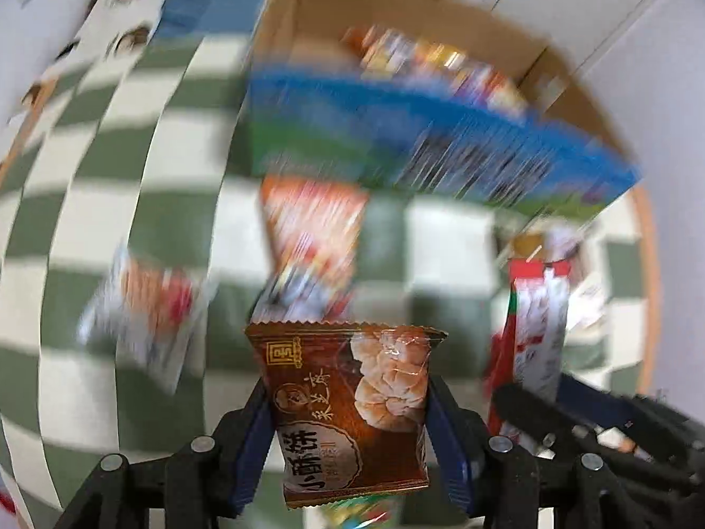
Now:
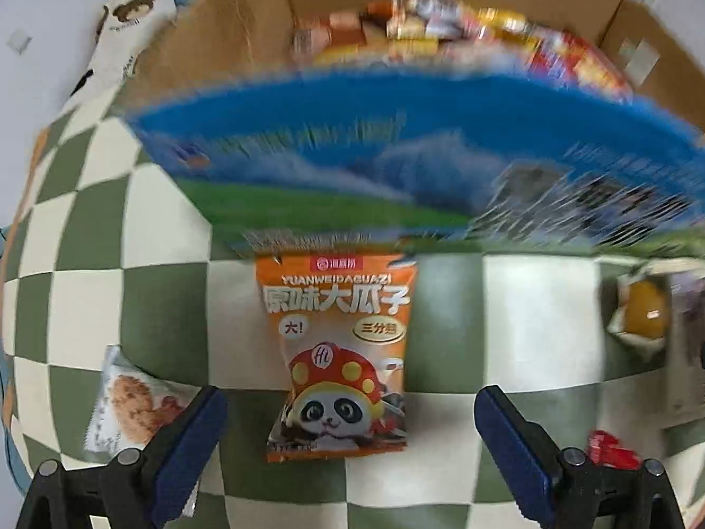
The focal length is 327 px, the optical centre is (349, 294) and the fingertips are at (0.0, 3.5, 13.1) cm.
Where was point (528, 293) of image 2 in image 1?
[441, 224]
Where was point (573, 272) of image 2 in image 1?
[472, 219]
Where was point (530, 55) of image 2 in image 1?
[456, 86]
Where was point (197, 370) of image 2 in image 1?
[201, 258]
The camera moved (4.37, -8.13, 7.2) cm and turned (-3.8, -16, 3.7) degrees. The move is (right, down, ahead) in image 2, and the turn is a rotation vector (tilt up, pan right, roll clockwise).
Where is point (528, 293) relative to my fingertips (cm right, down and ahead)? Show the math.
In image 1: (441, 224)
Lens distortion: large, but it mostly cancels out here
With the camera's turn undone = (441, 224) rotated by (3.8, 16, -3.7) degrees = (547, 180)
Parallax in y = 180 - 293 = -113 px
Pixels from centre = 180 - 294 = -114 px
Depth = (focal length * move down - pixels from centre * move ahead) / parallax = (327 * (-8.13) - (-114) * 7.2) / (-113) = (-2658.51 - (-820.8)) / (-113) = -1837.71 / (-113) = 16.3 cm
Right of the camera ~ 10.0 cm
Down from the camera ~ -0.1 cm
From the fingertips = (right, down, depth) - fingertips = (10.0, -0.1, 16.3) - (0.0, 3.5, 13.1) = (10.0, -3.6, 3.2) cm
If I closed now, would that point be between the fingertips? no
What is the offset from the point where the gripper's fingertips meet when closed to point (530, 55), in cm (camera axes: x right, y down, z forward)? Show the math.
In image 1: (456, 86)
Lens distortion: too large to triangulate
Depth ~ 15.3 cm
Right of the camera ~ 12.5 cm
Down from the camera ~ -16.4 cm
From the fingertips = (right, down, depth) - fingertips = (12.5, -16.4, 15.3) - (0.0, 3.5, 13.1) = (12.5, -19.9, 2.2) cm
If I closed now, would that point be between the fingertips? no
